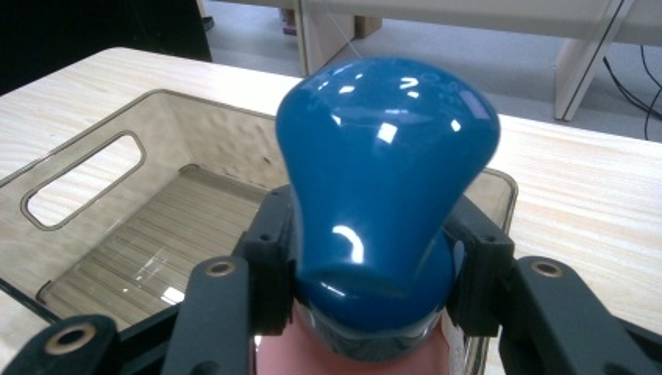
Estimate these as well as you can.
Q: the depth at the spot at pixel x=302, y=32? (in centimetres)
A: I'd estimate 164.1 centimetres.
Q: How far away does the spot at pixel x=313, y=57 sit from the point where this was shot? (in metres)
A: The spot at pixel x=313, y=57 sits about 1.753 metres away.
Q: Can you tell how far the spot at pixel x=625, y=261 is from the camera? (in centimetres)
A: Close to 22.0 centimetres.
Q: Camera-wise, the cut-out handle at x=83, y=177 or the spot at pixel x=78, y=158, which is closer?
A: Closer: the spot at pixel x=78, y=158
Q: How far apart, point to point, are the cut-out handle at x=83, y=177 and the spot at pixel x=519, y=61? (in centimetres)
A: Best guess: 202.2 centimetres.
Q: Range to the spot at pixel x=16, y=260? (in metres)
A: Estimated at 0.207 metres.
